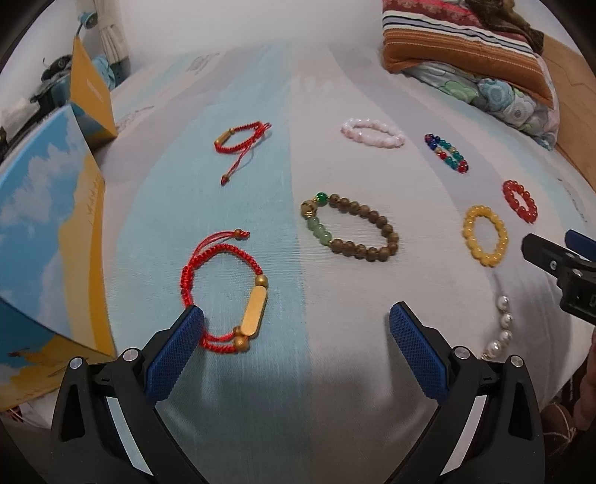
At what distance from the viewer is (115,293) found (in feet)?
0.41

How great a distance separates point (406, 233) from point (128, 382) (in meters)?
0.18

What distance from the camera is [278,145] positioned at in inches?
8.57

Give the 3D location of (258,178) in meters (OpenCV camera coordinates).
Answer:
(-0.032, -0.056, 0.187)

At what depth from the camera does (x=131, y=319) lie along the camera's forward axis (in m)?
0.12

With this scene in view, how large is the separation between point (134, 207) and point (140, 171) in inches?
2.48

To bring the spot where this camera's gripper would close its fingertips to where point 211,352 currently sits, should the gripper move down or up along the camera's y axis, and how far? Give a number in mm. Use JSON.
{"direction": "down", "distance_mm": 24}

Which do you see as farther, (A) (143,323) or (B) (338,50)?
(B) (338,50)

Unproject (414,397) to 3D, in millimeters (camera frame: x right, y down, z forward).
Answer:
(64, 83, 92)

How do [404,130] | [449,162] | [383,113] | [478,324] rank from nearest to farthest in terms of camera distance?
1. [478,324]
2. [449,162]
3. [404,130]
4. [383,113]

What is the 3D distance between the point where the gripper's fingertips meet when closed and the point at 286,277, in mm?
17

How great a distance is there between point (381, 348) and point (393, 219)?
3.77 inches

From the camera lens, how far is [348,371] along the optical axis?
0.342 feet

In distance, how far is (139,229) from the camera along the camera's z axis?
15.9 centimetres

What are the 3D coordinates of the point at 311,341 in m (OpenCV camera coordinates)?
(0.008, 0.052, 0.114)

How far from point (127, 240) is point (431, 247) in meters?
0.24

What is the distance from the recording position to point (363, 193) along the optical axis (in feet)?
0.58

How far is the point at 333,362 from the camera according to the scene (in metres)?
0.11

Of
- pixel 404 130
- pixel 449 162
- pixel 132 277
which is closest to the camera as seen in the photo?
pixel 132 277

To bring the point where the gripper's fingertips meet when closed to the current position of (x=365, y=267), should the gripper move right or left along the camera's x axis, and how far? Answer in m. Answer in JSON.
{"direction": "right", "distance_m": 0.044}

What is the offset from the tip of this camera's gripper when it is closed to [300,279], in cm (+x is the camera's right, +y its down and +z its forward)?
(0.3, -1.4, 0.5)

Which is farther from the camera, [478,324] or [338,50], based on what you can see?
[338,50]

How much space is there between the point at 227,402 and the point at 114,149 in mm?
389

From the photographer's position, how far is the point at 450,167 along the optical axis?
213 millimetres

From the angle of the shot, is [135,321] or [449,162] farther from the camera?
[449,162]

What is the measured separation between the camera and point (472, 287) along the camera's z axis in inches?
5.04

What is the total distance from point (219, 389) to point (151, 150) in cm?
28.4
